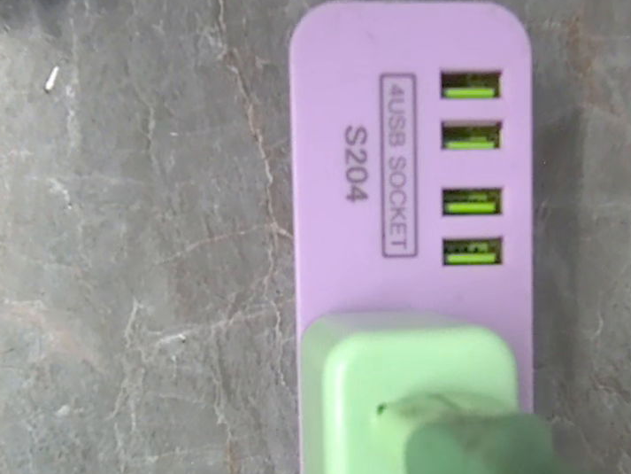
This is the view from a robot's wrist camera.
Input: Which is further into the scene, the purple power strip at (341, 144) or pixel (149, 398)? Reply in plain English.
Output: Pixel (149, 398) sits farther back.
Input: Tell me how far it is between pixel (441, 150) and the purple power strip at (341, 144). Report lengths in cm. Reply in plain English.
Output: It comes to 2.0 cm.
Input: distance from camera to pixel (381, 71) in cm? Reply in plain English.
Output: Close to 12.1 cm.
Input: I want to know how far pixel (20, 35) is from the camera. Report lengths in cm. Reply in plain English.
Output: Roughly 15.3 cm from the viewpoint.
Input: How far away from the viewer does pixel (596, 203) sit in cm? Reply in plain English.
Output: I'd say 15.0 cm.
